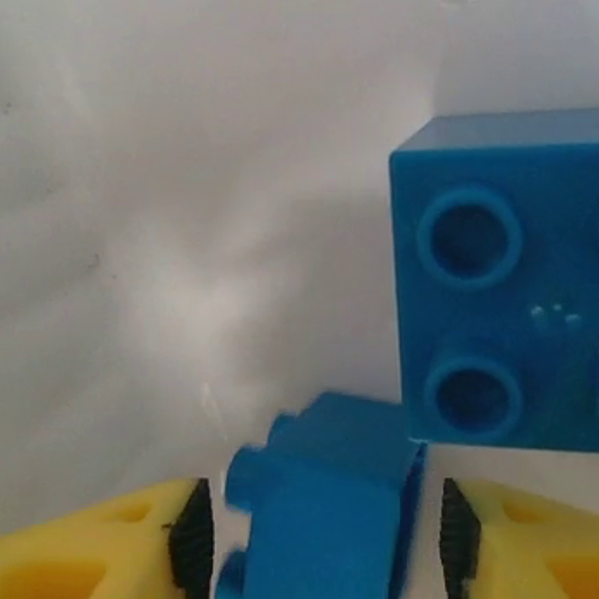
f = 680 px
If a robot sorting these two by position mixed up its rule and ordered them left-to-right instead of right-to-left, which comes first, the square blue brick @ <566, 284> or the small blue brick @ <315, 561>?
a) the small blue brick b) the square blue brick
a
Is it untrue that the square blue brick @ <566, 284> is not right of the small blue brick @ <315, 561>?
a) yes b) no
a
